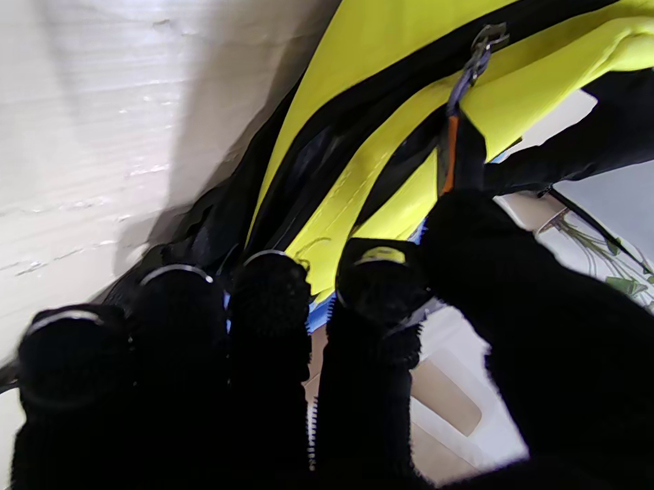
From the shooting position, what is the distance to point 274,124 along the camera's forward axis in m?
0.186

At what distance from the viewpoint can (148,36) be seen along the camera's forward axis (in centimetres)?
11.8

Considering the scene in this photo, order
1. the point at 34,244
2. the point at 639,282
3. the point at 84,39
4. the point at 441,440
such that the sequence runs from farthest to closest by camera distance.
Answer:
the point at 639,282 > the point at 441,440 > the point at 34,244 > the point at 84,39

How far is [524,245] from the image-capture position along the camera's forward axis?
75 millimetres

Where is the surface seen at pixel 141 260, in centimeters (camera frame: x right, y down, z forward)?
(-10.8, 0.9, 20.6)

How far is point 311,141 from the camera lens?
0.561ft

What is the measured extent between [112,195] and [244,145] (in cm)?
7.0

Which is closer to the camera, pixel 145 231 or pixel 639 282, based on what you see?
pixel 145 231

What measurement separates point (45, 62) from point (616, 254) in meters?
1.218

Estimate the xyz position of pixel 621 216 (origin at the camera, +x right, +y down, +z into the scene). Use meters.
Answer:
(0.767, -0.076, 1.069)

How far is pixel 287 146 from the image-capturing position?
17.0 centimetres

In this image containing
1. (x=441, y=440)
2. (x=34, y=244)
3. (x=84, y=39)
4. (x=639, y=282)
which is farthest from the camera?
(x=639, y=282)

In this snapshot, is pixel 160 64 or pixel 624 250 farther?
pixel 624 250

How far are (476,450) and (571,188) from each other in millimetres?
839

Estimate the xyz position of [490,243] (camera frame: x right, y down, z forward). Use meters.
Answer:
(0.031, 0.000, 0.076)

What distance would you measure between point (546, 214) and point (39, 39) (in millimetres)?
1192

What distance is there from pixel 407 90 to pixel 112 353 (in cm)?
15.3

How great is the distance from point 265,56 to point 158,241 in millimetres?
115

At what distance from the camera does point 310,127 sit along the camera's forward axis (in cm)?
16.8

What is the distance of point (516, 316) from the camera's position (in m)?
0.067

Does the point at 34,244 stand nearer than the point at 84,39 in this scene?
No

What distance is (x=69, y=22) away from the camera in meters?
0.099

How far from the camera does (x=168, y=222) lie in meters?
0.197
